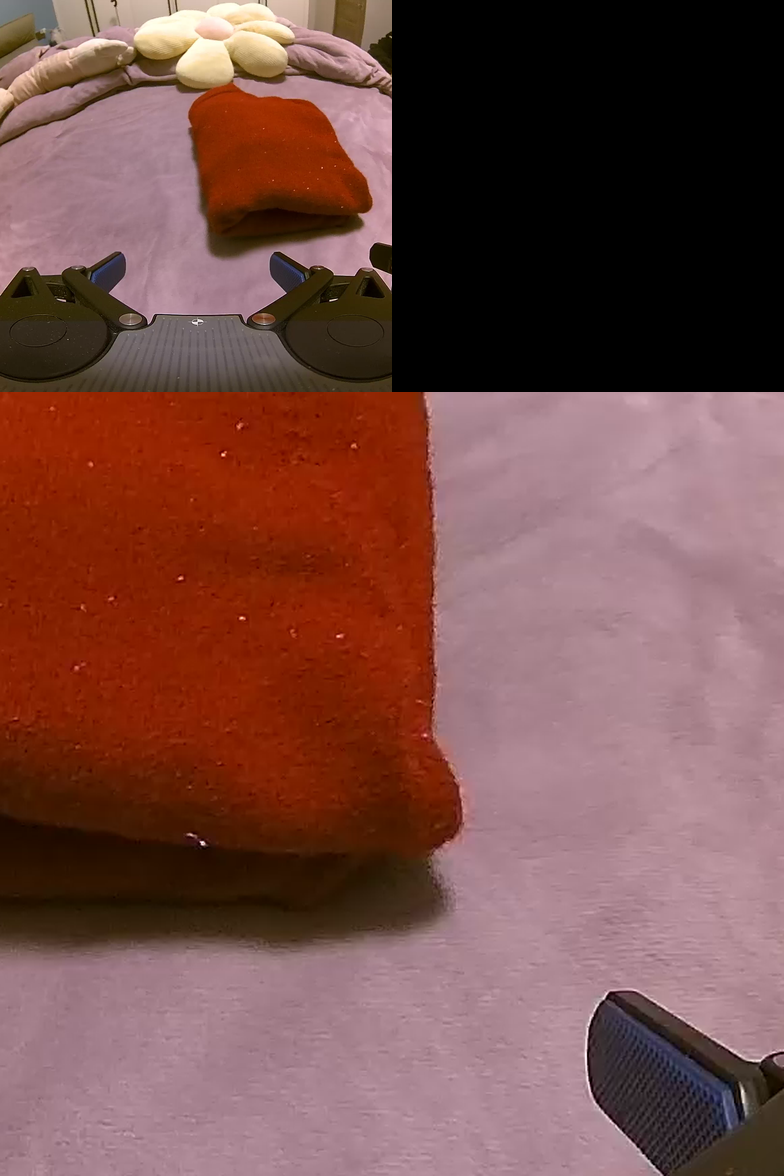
How far do you reckon the surface at (192, 529) is from the dark red knitted garment at pixel (96, 605)? I need it in m. No need to be exact. Just the number. 0.04
How far is the dark red knitted garment at pixel (96, 605) from where the picture was taken? I need it in m. No need to be exact. Just the number. 0.25
The surface at (610, 871) is how far from the camera? I need it in m. No need to be exact. Just the number. 0.29
